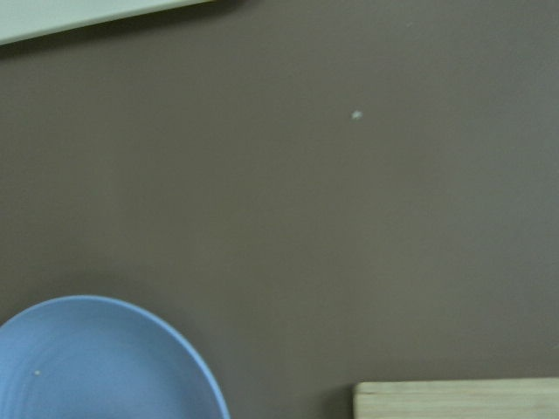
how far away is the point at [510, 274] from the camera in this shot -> Approx. 264 millimeters
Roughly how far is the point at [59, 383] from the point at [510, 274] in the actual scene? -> Approx. 340 millimeters
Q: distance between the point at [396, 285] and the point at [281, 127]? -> Approx. 138 millimeters
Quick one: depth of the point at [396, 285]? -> Approx. 276 millimeters
